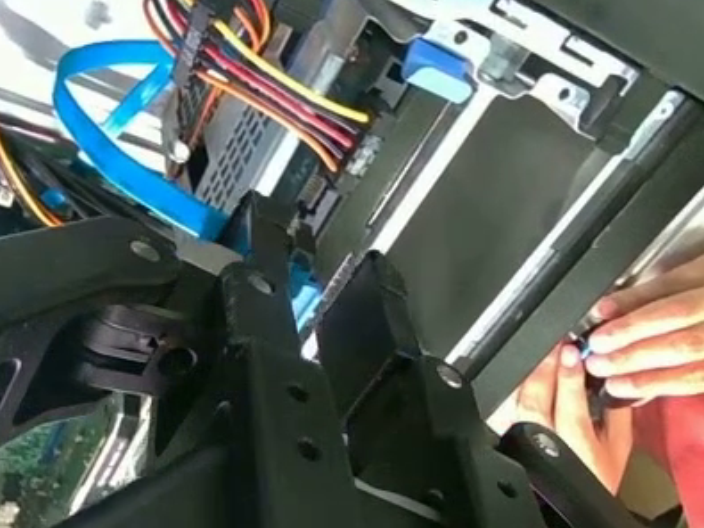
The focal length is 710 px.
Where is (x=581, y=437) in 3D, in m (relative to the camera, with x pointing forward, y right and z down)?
(0.497, 0.156, 0.119)

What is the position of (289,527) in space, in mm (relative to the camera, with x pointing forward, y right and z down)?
(69, -6, 26)

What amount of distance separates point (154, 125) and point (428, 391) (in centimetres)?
24.3

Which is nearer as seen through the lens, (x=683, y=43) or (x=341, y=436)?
(x=341, y=436)

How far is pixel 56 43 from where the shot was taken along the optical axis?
297 mm

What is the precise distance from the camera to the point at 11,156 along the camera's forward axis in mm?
253

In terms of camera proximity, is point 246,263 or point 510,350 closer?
point 246,263

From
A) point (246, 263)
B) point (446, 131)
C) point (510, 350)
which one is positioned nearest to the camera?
point (246, 263)

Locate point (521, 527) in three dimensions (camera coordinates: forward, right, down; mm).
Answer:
(89, 21, 33)

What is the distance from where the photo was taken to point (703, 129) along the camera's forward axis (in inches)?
7.63

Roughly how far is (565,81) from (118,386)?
140 mm

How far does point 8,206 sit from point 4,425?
23.4 centimetres

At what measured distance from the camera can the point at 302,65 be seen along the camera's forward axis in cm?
19.9

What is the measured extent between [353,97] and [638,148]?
0.08m

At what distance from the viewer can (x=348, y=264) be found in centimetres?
21.5

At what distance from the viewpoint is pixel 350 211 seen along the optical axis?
0.20 m

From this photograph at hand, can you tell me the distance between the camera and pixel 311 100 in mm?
177

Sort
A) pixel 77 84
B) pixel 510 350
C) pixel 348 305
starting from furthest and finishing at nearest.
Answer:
pixel 77 84, pixel 510 350, pixel 348 305

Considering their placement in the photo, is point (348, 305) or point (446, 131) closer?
point (348, 305)

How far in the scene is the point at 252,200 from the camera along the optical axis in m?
0.15

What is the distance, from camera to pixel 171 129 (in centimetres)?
27.5

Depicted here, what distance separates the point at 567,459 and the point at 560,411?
390mm
